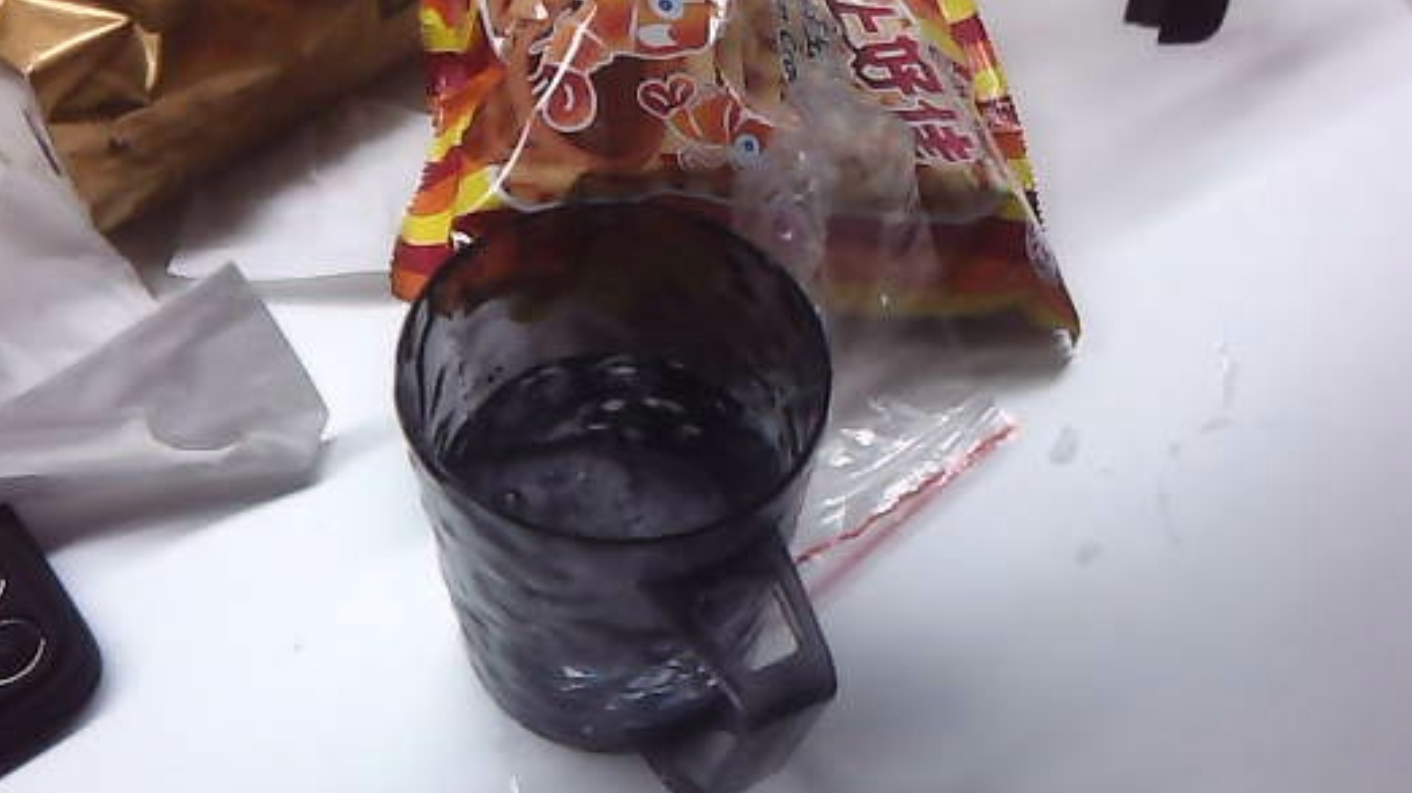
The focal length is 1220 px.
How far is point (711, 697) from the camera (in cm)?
25.8
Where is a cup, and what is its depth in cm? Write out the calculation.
Pixel: (611, 389)
Edge pixels: (609, 203), (619, 750)
Size in pixels = √((619 − 609)² + (750 − 203)²) = 547 px
True size ≈ 11.6 cm
Depth = focal length × true size / size in pixels = 1220 × 11.6 / 547 = 25.9 cm
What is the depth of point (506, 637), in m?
0.238
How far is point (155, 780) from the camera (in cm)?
26.5
